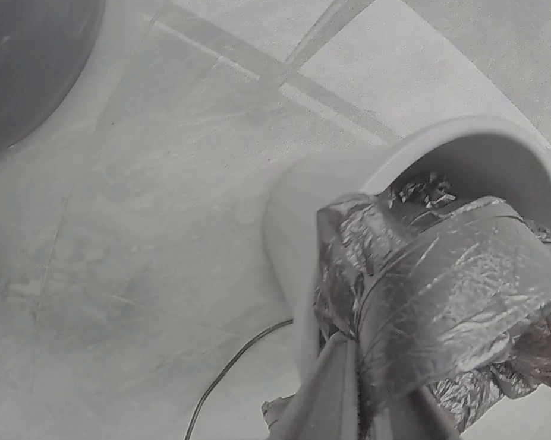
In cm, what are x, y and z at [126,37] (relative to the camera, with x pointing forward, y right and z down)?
(29.9, -17.4, -19.0)

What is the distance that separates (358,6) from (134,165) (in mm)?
339

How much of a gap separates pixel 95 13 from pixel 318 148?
0.946 feet

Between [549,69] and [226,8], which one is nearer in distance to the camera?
[226,8]

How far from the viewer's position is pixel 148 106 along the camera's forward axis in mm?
323

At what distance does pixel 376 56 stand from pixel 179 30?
0.25 meters

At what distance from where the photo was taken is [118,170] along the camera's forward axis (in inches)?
13.08

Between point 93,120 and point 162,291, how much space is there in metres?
0.20

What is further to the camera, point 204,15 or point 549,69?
point 549,69

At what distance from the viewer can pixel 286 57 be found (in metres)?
0.34

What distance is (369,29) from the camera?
0.35m

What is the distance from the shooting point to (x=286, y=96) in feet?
1.15

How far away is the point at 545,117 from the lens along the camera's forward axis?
0.45 metres

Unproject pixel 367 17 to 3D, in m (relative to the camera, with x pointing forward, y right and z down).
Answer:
(0.342, 0.110, -0.269)

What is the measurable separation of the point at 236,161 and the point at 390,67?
243 mm

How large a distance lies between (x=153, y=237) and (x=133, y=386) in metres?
0.21

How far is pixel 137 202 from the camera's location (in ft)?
1.13

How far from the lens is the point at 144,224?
351mm

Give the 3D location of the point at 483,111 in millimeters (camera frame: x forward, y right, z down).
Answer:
(414, 341, -177)

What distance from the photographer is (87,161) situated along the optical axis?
1.059 feet
